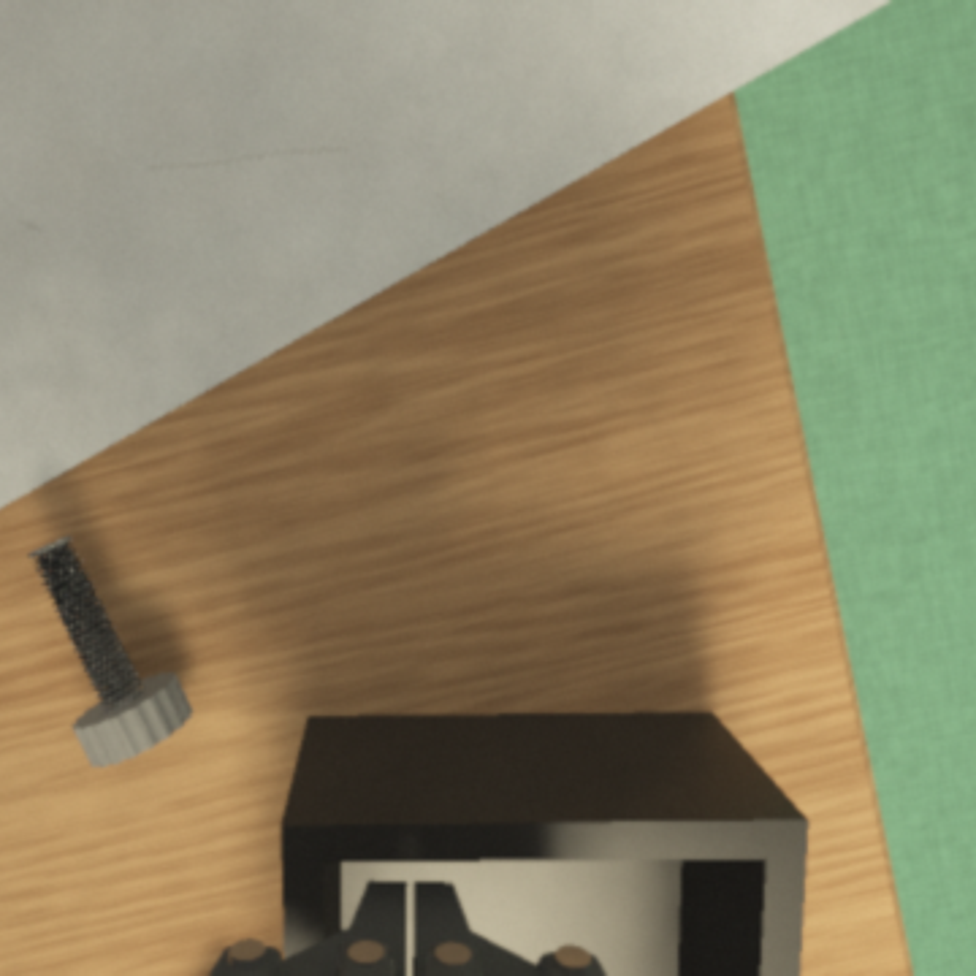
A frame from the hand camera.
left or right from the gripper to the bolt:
Left.
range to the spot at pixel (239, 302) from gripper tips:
10.6 centimetres.
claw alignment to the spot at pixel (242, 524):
3.1 centimetres to the left and 5.7 centimetres up.
